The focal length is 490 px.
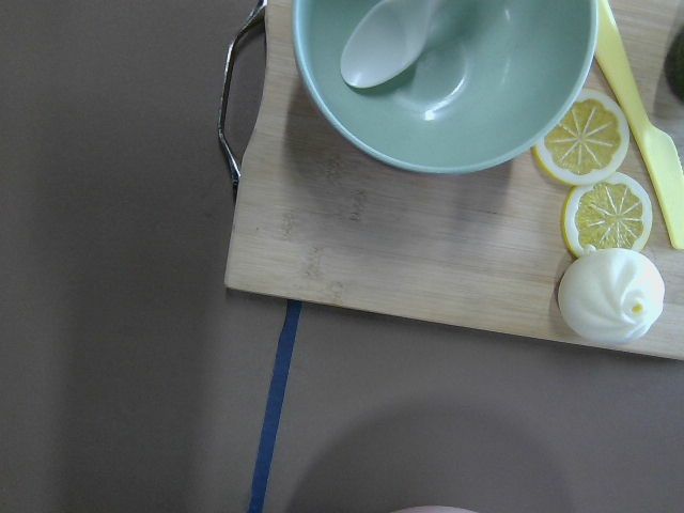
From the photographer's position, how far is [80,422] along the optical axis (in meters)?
0.309

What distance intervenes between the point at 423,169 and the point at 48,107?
0.737ft

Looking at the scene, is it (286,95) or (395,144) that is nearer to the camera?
(395,144)

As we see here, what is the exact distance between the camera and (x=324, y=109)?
0.222m

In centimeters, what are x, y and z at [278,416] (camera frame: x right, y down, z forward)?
(-4.1, 10.4, 31.7)

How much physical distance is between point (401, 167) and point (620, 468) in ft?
0.904

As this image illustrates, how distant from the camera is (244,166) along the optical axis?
0.289 metres

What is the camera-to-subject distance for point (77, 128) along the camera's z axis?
29.1cm

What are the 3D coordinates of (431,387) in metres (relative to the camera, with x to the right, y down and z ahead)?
(0.058, 0.087, 0.323)

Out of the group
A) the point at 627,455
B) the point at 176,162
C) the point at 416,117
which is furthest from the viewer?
the point at 627,455

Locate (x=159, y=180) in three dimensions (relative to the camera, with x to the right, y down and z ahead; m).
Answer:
(-0.110, -0.045, 0.297)

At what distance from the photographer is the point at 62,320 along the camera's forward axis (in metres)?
0.301

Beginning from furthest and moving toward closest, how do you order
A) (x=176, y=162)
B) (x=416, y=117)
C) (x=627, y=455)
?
(x=627, y=455), (x=176, y=162), (x=416, y=117)

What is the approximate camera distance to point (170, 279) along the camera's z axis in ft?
0.996

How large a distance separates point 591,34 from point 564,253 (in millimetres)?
135

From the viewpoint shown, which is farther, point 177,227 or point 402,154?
point 177,227

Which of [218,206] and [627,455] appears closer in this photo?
[218,206]

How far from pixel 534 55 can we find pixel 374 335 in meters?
0.183

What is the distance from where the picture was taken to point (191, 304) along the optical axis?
306 mm

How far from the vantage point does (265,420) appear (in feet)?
1.040

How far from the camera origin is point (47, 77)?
11.30 inches

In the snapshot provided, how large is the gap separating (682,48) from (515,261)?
161mm

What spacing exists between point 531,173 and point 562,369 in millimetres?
132
